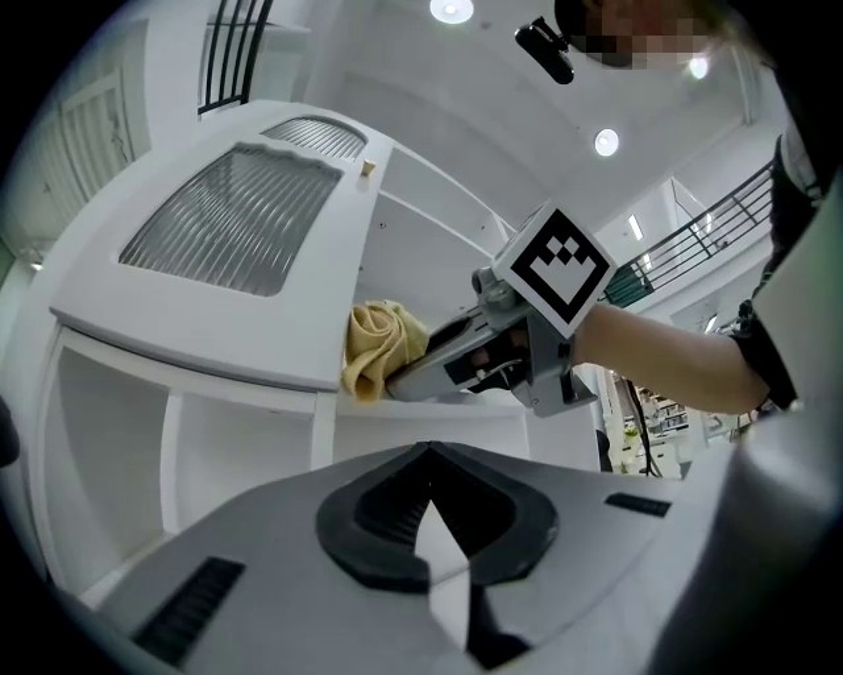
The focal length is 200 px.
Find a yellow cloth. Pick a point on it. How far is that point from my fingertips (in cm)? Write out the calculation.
Where the fingertips would meet: pixel (438, 432), depth ≈ 11.0 cm
Yellow cloth: pixel (385, 338), depth ≈ 14.8 cm
Forward = object depth - fingertip depth = 14.8 - 11.0 = 3.8 cm
Right of the fingertips ≈ -3.8 cm
Down from the fingertips ≈ -5.6 cm
Straight-line distance = sqrt(forward^2 + right^2 + down^2) = sqrt(3.8^2 + (-3.8)^2 + (-5.6)^2) = 7.8 cm
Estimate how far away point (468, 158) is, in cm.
241.9
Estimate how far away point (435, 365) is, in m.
0.140
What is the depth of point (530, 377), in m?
0.133
